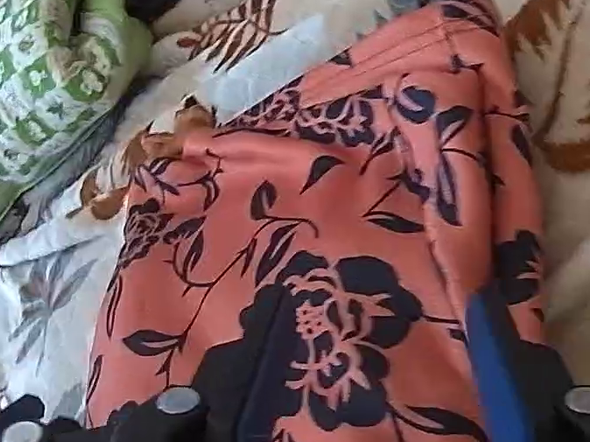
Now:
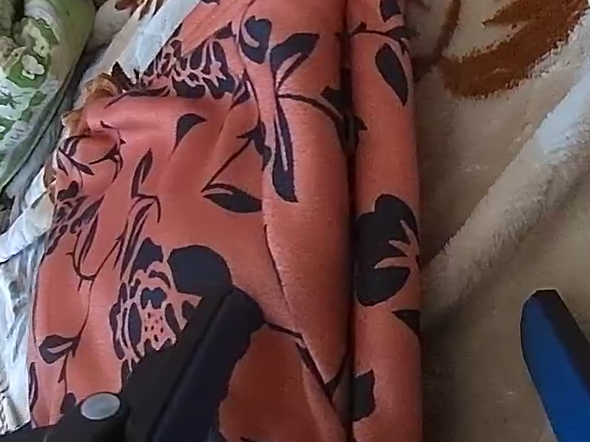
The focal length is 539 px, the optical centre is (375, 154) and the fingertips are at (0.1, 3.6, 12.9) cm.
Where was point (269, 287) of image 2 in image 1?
[433, 289]
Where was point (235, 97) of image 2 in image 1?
[375, 148]
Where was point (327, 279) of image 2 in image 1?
[482, 285]
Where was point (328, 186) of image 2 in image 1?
[484, 219]
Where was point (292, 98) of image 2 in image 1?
[458, 152]
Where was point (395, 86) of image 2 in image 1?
[525, 156]
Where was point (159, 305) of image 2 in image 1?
[320, 303]
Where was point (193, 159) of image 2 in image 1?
[342, 192]
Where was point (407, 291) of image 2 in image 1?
[538, 297]
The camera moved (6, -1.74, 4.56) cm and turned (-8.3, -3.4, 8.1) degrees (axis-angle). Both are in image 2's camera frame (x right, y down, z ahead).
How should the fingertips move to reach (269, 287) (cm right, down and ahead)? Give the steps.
Same point in image 1: (433, 289)
Lens distortion: small
With the camera's turn undone = (433, 289) rotated by (8.3, 3.4, -8.1) degrees = (477, 198)
Parallax in x = 477 - 269 = 208 px
Pixels from centre = 477 - 375 = 102 px
Depth = (focal length * move right - pixels from centre * move ahead) / parallax = (539 * 6 - 102 * 4.56) / 208 = (3234 - 465.12) / 208 = 2768.88 / 208 = 13.3 cm
Right of the camera = (x - centre x) * depth / focal length = (269 - 375) * 13.3 / 539 = -2.6 cm
Down from the camera = (y - centre y) * depth / focal length = (287 - 154) * 13.3 / 539 = 3.3 cm
From the fingertips = (right, down, depth) - fingertips = (-2.6, 3.3, 13.3) - (0.1, 3.6, 12.9) = (-2.7, -0.3, 0.4) cm
Would the fingertips close on that exact spot? maybe
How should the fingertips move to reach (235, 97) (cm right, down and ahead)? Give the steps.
Same point in image 1: (375, 148)
Lens distortion: small
With the camera's turn undone = (375, 148) rotated by (8.3, 3.4, -8.1) degrees = (401, 67)
Parallax in x = 401 - 235 = 166 px
Pixels from centre = 401 - 375 = 26 px
Depth = (focal length * move right - pixels from centre * move ahead) / parallax = (539 * 6 - 26 * 4.56) / 166 = (3234 - 118.56) / 166 = 3115.44 / 166 = 18.8 cm
Right of the camera = (x - centre x) * depth / focal length = (235 - 375) * 18.8 / 539 = -4.9 cm
Down from the camera = (y - centre y) * depth / focal length = (97 - 154) * 18.8 / 539 = -2.0 cm
From the fingertips = (right, down, depth) - fingertips = (-4.9, -2.0, 18.8) - (0.1, 3.6, 12.9) = (-5.0, -5.6, 5.9) cm
Would the fingertips close on that exact spot? no
